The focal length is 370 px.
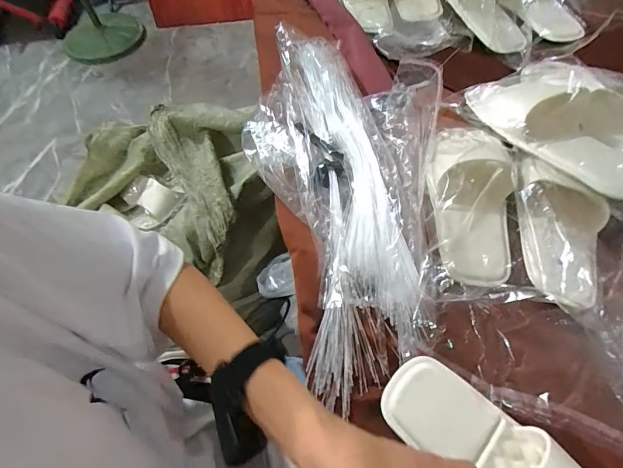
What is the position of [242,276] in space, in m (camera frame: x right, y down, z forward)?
(-0.174, 0.108, 0.919)

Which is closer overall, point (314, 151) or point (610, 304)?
point (610, 304)

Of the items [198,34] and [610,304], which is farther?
[198,34]

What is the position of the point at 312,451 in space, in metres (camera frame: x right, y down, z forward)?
(0.001, 0.140, 0.236)

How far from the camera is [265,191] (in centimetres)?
95.1

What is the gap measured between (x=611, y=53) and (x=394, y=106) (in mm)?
903

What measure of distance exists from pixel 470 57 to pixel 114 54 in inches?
85.02

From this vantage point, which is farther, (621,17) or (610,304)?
(621,17)

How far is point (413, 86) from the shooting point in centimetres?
48.9

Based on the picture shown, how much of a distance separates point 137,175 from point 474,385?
3.063ft

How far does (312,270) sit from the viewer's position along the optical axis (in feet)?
1.423

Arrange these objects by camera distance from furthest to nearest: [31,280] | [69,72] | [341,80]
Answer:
1. [69,72]
2. [341,80]
3. [31,280]

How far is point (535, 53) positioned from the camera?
1.986ft

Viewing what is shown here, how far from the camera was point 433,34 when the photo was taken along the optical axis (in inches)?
24.21

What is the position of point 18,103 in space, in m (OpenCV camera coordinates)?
(-1.508, -0.672, 1.885)

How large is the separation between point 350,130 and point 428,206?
0.155 m

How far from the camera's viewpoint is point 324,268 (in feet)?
1.358

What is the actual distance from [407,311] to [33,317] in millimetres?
324

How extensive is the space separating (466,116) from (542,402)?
1.195 ft

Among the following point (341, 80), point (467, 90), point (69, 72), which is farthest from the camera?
point (69, 72)

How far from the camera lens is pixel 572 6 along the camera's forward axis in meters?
0.571

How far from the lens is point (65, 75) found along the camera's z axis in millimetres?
1973

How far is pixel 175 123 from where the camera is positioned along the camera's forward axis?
3.036 ft
